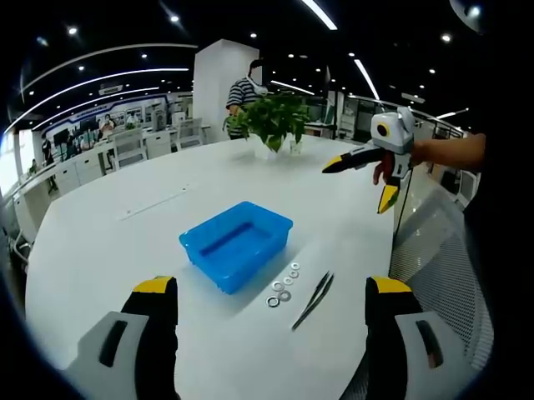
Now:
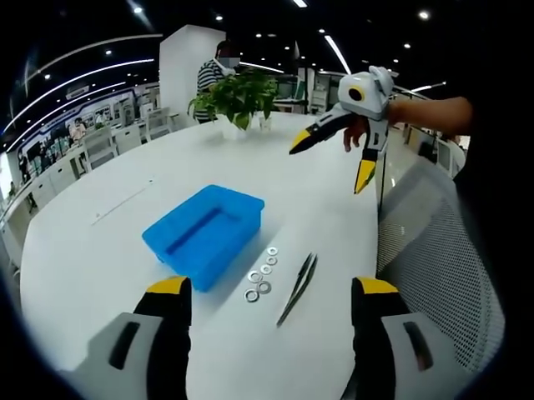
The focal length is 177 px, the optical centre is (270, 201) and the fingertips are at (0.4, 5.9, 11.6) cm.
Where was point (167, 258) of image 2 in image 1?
[199, 260]
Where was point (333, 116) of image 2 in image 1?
[365, 148]
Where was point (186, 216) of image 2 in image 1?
[221, 225]
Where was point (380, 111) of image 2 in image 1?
[401, 144]
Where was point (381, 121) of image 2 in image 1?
[404, 154]
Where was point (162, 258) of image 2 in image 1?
[193, 260]
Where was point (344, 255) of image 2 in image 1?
[358, 275]
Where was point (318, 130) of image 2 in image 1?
[349, 158]
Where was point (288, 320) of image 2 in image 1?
[302, 326]
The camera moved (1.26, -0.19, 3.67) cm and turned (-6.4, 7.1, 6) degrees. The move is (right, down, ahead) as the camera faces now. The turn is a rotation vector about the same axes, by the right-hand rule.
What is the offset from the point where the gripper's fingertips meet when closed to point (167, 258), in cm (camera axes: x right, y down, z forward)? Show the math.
Match in image 1: (199, 260)
Lens distortion: too large to triangulate
Depth by eye ~ 18.0 cm
Right of the camera ~ -12.6 cm
Down from the camera ~ 7.0 cm
Offset = (right, down, depth) - fingertips = (-12.6, 7.0, 18.0) - (0.4, 5.9, 11.6) = (-13.0, 1.1, 6.4) cm
Would closing now pinch that exact spot? no
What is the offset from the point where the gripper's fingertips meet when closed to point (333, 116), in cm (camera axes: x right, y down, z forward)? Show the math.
Match in image 1: (365, 148)
Lens distortion: too large to triangulate
Depth by eye ~ 25.3 cm
Right of the camera ~ 10.2 cm
Down from the camera ~ -14.0 cm
Offset = (right, down, depth) - fingertips = (10.2, -14.0, 25.3) - (0.4, 5.9, 11.6) = (9.8, -19.9, 13.7) cm
Would closing now pinch that exact spot? no
